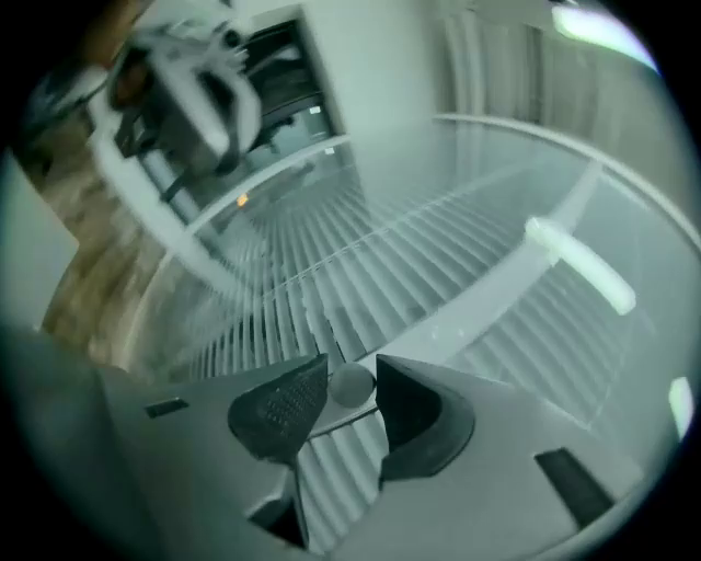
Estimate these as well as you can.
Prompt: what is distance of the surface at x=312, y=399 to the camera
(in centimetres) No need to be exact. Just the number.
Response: 9

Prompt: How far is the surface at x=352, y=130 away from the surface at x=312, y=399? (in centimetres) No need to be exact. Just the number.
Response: 173

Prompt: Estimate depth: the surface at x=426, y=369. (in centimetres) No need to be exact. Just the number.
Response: 8

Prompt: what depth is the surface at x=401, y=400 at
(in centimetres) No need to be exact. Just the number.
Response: 8

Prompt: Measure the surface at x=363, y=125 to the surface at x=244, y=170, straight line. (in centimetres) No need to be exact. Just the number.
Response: 123

